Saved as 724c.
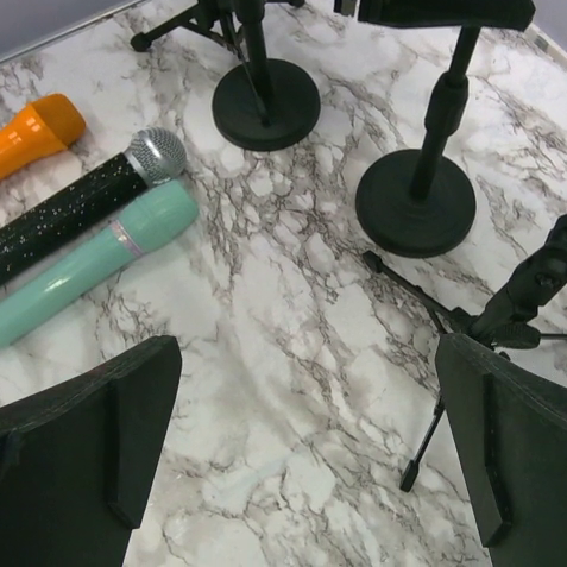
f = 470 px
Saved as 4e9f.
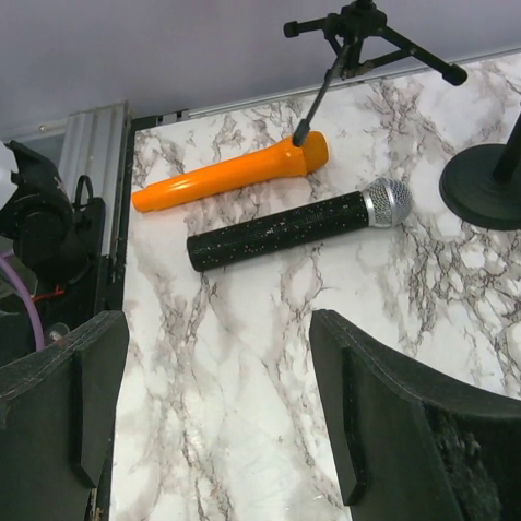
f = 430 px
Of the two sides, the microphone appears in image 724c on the left.
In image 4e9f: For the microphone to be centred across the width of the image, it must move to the left.
